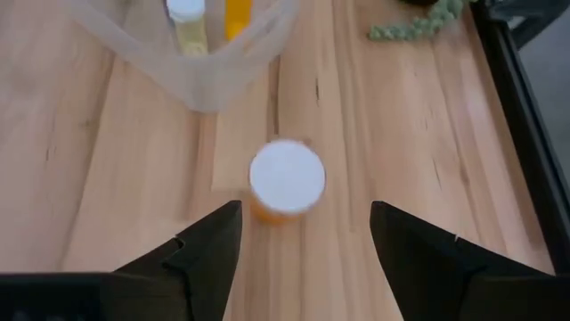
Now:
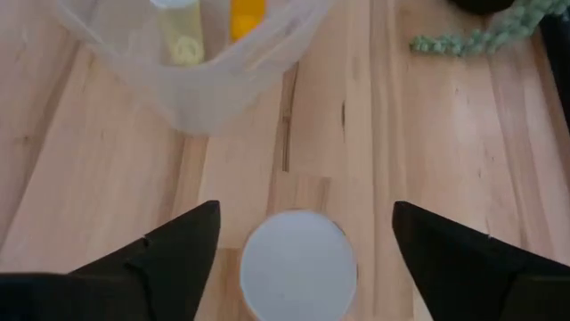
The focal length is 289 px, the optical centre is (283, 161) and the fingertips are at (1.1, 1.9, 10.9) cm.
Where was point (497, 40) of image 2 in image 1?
[432, 25]
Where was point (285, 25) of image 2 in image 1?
[266, 24]
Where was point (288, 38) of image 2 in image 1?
[269, 35]
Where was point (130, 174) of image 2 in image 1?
[163, 144]
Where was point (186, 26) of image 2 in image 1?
[195, 33]
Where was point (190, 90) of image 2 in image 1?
[205, 74]
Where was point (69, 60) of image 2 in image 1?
[108, 66]
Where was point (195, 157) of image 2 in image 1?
[209, 129]
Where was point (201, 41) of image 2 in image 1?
[205, 43]
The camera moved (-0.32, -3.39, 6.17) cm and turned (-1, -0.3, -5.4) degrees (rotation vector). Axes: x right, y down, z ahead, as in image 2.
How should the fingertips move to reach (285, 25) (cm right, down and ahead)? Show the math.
Same point in image 1: (266, 24)
Lens distortion: small
Corrected for the turn = (266, 24) rotated by (1, 0.3, 5.4) degrees = (281, 17)
Shift in y = 17 − 25 = -8 px, too small to triangulate
Depth by eye ≈ 13.7 cm
Right of the camera = (x − centre x) × depth / focal length = (285 − 283) × 13.7 / 289 = 0.1 cm
Down from the camera = (y − centre y) × depth / focal length = (25 − 161) × 13.7 / 289 = -6.4 cm
Offset = (right, down, depth) − fingertips = (0.1, -6.4, 13.7) − (1.1, 1.9, 10.9) = (-1.0, -8.3, 2.8) cm
Is that point where the fingertips would close? no
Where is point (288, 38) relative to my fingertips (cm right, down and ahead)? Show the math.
Same point in image 1: (269, 35)
Lens distortion: small
Corrected for the turn = (269, 35) rotated by (1, 0.3, 5.4) degrees = (283, 28)
Shift in y = 28 − 38 = -10 px
Pixels from centre = 28 − 161 = -133 px
Depth = (focal length × move down − pixels from centre × move ahead) / shift = (289 × (-3.39) − (-133) × 6.17) / (-10) = (-979.71 − (-820.61)) / (-10) = -159.1 / (-10) = 15.9 cm
Right of the camera = (x − centre x) × depth / focal length = (288 − 283) × 15.9 / 289 = 0.3 cm
Down from the camera = (y − centre y) × depth / focal length = (38 − 161) × 15.9 / 289 = -6.8 cm
Offset = (right, down, depth) − fingertips = (0.3, -6.8, 15.9) − (1.1, 1.9, 10.9) = (-0.8, -8.7, 5.0) cm
Is that point where the fingertips would close? no
